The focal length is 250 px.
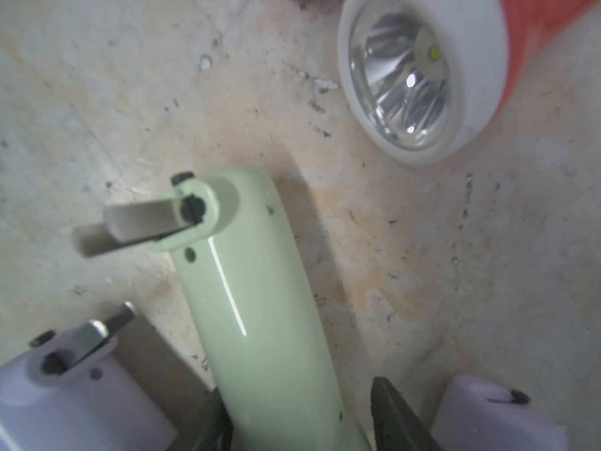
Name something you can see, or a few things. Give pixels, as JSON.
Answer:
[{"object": "pale green flashlight", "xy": [260, 292]}]

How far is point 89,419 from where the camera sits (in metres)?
0.074

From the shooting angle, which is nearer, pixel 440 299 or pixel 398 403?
pixel 398 403

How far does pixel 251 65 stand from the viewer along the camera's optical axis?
0.090 metres

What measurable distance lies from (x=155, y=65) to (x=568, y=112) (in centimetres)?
15.5

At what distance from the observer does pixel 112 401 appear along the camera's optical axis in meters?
0.079

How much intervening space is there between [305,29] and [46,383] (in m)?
0.128

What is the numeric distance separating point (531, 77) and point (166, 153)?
13.9 cm

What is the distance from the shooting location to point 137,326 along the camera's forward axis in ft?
0.311

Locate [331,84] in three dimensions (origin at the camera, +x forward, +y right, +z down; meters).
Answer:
(0.093, 0.011, -0.047)

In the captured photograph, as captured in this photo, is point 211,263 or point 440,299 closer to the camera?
point 211,263

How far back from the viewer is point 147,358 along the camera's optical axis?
0.316ft

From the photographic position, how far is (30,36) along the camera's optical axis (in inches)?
3.33

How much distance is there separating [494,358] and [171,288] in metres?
0.139

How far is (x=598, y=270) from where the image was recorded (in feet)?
0.352

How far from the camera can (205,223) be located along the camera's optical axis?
6.1cm

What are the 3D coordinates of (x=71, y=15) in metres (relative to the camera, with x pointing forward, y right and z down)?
(0.085, -0.072, -0.062)
